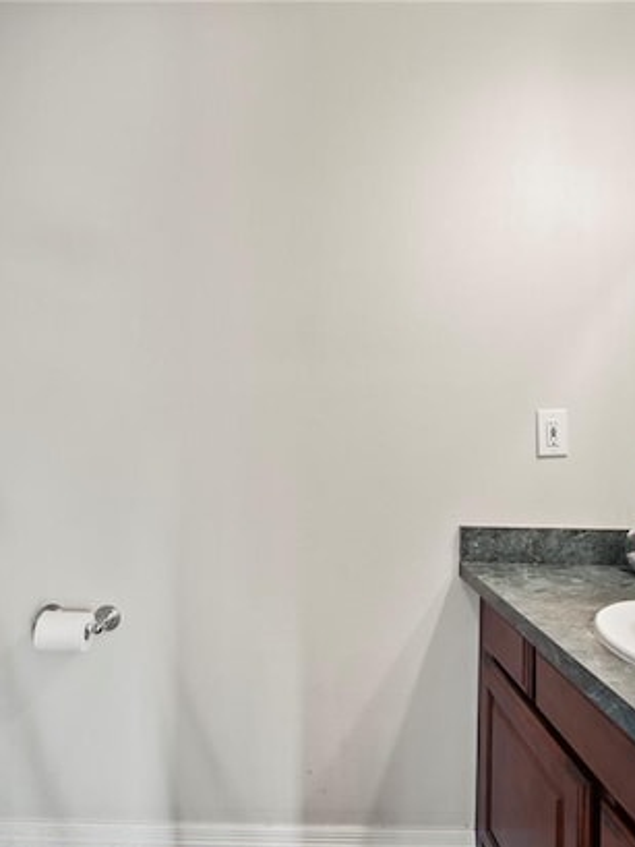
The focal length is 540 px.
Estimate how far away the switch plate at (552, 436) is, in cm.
146.7
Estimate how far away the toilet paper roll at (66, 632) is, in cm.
138.4
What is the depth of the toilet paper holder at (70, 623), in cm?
144.2
